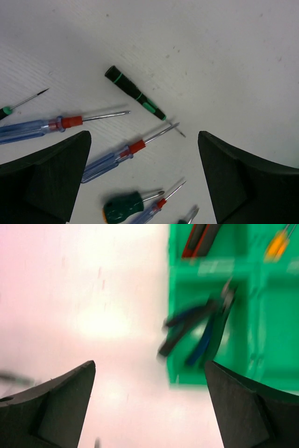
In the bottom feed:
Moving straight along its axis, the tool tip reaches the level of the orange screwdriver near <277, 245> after 23.3 centimeters.
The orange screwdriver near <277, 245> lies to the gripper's right.
